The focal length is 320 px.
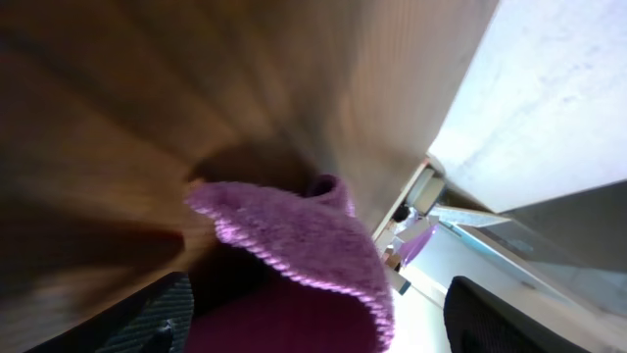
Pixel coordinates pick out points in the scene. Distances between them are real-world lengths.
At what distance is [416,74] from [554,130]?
1.666 feet

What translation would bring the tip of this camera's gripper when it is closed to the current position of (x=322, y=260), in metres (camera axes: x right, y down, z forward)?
(0.003, -0.010, -0.004)

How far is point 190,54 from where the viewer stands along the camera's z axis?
63mm

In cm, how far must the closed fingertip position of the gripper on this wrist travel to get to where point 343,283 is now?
1.2

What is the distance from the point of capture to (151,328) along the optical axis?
0.075 m

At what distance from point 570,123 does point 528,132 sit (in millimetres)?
98

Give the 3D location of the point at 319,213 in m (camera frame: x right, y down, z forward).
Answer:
(0.001, 0.012, 0.103)

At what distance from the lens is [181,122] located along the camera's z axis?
0.071 metres

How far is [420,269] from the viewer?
2609mm

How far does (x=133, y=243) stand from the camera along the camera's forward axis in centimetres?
8.1

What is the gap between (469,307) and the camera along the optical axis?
80mm

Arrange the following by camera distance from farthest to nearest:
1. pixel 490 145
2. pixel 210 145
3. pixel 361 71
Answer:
pixel 490 145, pixel 361 71, pixel 210 145

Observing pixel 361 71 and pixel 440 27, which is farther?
pixel 440 27

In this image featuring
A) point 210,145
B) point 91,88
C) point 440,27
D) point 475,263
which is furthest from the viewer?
point 475,263

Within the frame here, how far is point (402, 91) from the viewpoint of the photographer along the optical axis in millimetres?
234

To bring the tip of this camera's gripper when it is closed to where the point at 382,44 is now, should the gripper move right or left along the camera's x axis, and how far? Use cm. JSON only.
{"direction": "right", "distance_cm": 3.2}

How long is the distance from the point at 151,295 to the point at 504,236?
1996 millimetres

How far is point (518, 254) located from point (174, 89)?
221.5 centimetres

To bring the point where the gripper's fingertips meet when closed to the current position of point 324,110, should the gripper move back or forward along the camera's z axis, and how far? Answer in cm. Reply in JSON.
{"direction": "forward", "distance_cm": 4.0}

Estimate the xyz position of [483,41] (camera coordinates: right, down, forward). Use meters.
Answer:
(0.259, -0.210, 0.488)

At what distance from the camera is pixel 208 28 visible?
2.47 inches

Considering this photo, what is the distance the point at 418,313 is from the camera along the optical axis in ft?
8.301

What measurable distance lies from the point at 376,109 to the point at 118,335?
0.179 metres

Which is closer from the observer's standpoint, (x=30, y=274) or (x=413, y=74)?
(x=30, y=274)

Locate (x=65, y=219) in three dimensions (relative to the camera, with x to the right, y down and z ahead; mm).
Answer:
(-48, 8, 60)

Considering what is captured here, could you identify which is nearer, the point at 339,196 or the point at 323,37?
the point at 323,37
